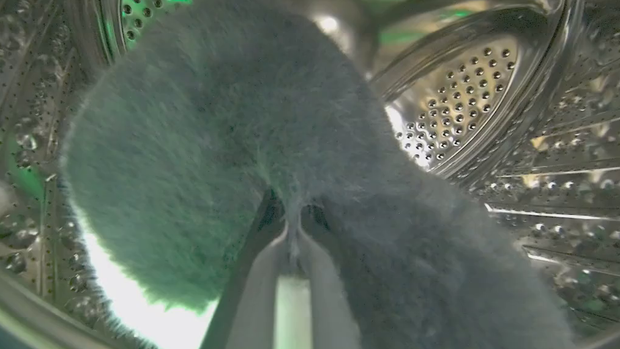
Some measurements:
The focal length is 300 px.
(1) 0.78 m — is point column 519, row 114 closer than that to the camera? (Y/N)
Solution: Y
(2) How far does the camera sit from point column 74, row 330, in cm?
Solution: The depth of point column 74, row 330 is 13.4 cm.
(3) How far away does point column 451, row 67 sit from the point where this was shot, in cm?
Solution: From the viewpoint of this photo, point column 451, row 67 is 37.1 cm away.
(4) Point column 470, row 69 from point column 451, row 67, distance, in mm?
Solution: A straight line from point column 470, row 69 to point column 451, row 67 would be 23 mm long.
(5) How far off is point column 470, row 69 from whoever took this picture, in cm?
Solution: From the lens, point column 470, row 69 is about 36.8 cm away.
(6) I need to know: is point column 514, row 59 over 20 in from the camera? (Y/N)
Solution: N
